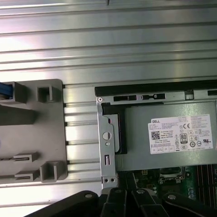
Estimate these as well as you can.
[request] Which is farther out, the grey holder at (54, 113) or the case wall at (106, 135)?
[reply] grey holder
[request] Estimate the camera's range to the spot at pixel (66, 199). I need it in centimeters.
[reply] 9.9
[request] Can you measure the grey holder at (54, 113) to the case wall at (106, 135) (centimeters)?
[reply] 19.9
